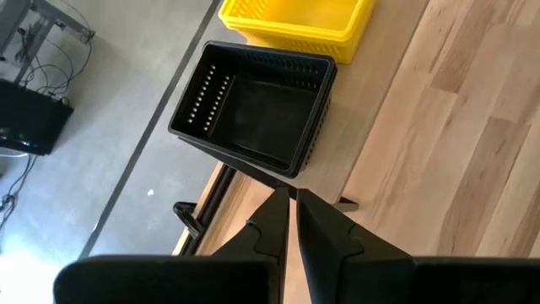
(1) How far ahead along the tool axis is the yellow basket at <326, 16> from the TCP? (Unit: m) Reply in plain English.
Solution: Projected onto the approach axis, the distance from the fingertips to the yellow basket at <326, 16> comes to 0.273 m.
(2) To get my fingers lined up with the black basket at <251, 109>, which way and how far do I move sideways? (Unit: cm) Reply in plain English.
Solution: Compared with the fingertips, the black basket at <251, 109> sits off to the side by 3.7 cm left.
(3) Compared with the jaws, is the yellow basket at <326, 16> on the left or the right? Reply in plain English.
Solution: For alignment with the yellow basket at <326, 16>, the direction of travel is right.
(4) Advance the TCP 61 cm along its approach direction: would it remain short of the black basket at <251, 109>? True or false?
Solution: False.
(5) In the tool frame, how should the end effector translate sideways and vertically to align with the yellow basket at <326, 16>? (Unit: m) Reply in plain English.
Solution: To line the gripper up with the yellow basket at <326, 16> in its own frame, it should move 0.056 m right and 0.101 m up.
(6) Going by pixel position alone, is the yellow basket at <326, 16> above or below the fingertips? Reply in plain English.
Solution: In the picture, the yellow basket at <326, 16> is above the fingertips.
